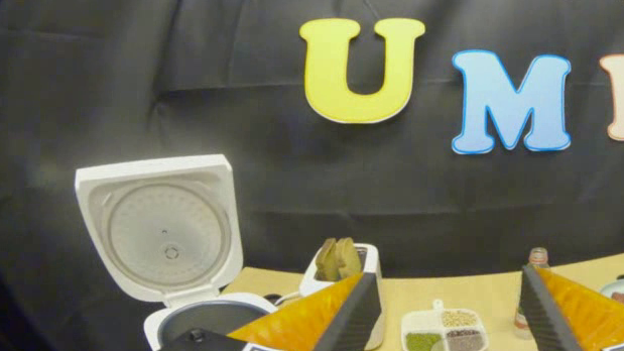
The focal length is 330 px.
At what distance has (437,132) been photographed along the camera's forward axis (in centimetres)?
80.9

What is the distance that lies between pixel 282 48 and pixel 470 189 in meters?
0.715

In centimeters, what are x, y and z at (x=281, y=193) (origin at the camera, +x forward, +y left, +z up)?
(96.1, 9.2, -6.0)

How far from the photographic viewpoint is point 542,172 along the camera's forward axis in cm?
72.7

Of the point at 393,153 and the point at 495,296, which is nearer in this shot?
the point at 495,296

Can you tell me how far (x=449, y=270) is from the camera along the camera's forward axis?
2.892 ft

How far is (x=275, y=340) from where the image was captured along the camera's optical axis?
0.103 meters

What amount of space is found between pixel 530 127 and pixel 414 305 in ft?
2.068

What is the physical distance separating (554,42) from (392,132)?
0.575m

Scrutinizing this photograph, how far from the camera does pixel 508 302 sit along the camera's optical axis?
0.602 meters

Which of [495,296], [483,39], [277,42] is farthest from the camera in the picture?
[277,42]

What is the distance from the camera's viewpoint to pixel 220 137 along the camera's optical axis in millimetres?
978

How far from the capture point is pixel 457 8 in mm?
726

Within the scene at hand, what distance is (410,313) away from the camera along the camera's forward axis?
2.155 ft

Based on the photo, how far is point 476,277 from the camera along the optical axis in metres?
0.751

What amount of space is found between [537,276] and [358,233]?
2.714 ft

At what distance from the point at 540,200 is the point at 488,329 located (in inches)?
18.61

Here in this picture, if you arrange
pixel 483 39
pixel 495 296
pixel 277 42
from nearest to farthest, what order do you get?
pixel 495 296 < pixel 483 39 < pixel 277 42

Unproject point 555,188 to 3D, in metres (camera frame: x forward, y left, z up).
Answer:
(0.720, -0.678, -0.062)

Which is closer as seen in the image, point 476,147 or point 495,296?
point 495,296

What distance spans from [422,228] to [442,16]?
700 mm

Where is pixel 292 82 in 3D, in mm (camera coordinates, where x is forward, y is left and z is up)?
(897, 67, 295)
